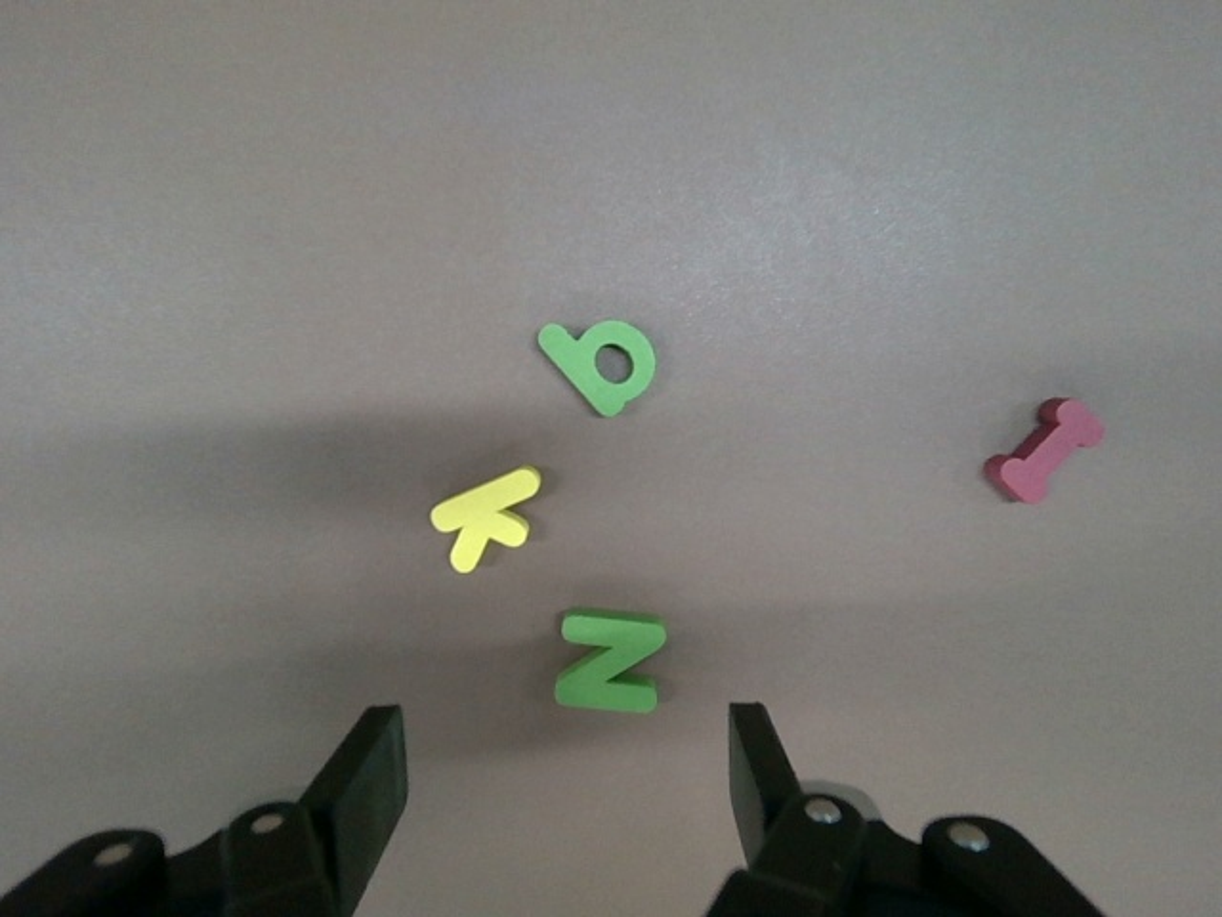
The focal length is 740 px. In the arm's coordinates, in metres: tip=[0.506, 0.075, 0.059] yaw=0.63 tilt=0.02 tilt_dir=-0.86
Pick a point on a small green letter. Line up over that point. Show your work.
Small green letter: at (575, 354)
Spot straight below the gripper: (576, 634)
Gap right in the picture: about 0.002 m
Gap up in the picture: about 0.083 m
Picture right, in the arm's axes = (cos(yaw), sin(yaw)) = (cos(0.63), sin(0.63)) = (0.808, 0.589)
Picture up, in the arm's axes = (-sin(yaw), cos(yaw)) = (-0.589, 0.808)
Move = gap right * picture right + gap up * picture up = 0.002 * (0.808, 0.589) + 0.083 * (-0.589, 0.808) = (-0.047, 0.068) m
Target = tip + move = (0.506, 0.075) + (-0.047, 0.068) = (0.459, 0.143) m
Distance to move = sqrt((-0.047)^2 + 0.068^2) = 0.083 m
Lined up before the move (within 0.02 m)? 0.083 >= 0.02, so no
